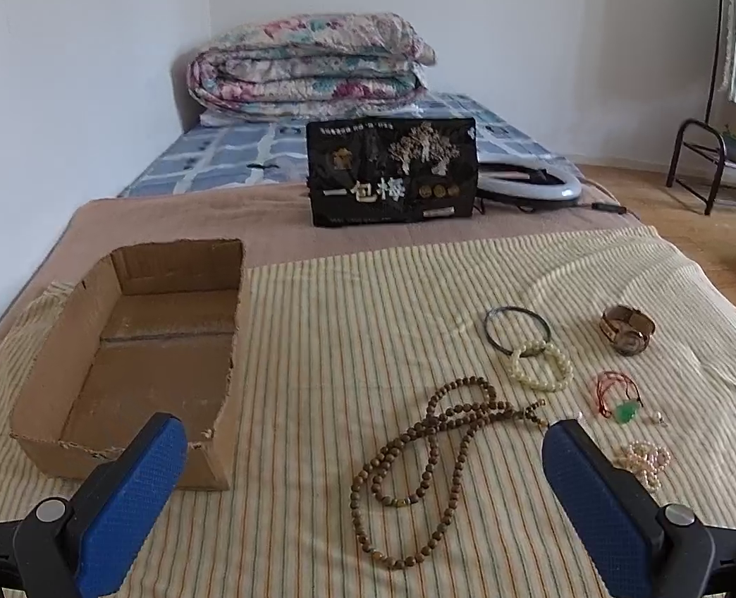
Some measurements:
Q: Give the depth of point 546,8 relative to the camera.
A: 1.45 m.
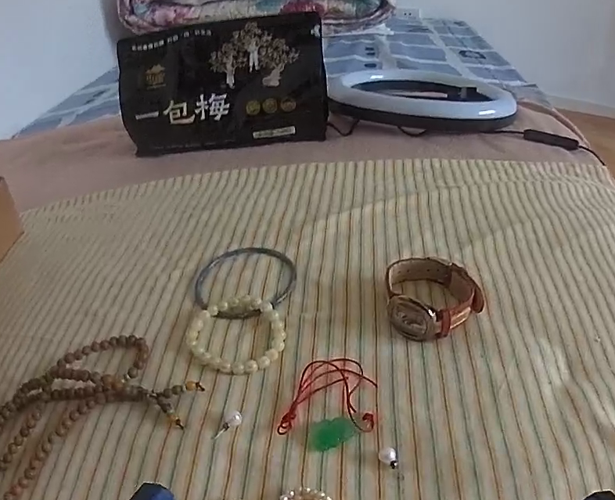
Q: Give the depth of point 242,419 relative to the camera.
A: 0.24 m.
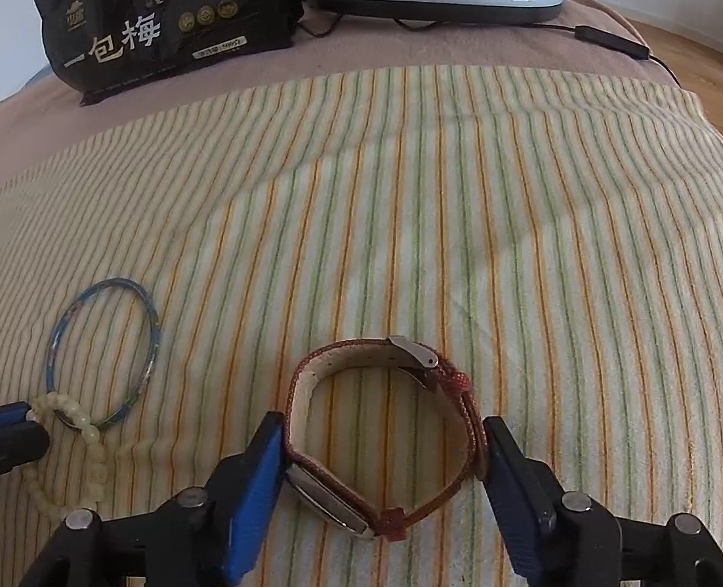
Q: Give the depth of point 136,73 relative to the camera.
A: 0.28 m.
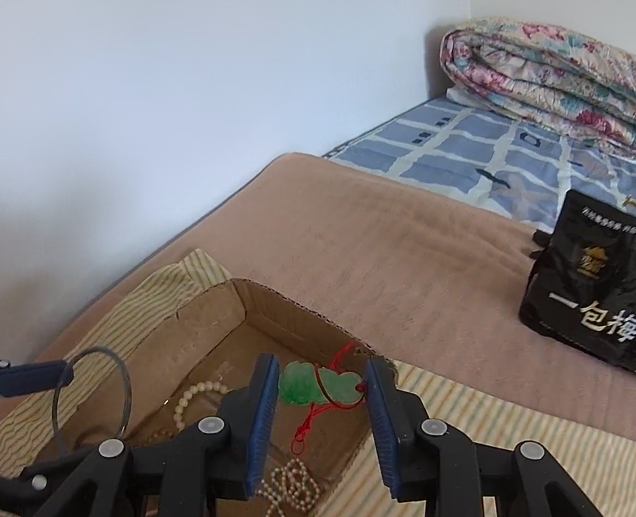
Q: Give the depth of point 286,52 relative to the camera.
A: 0.48 m.
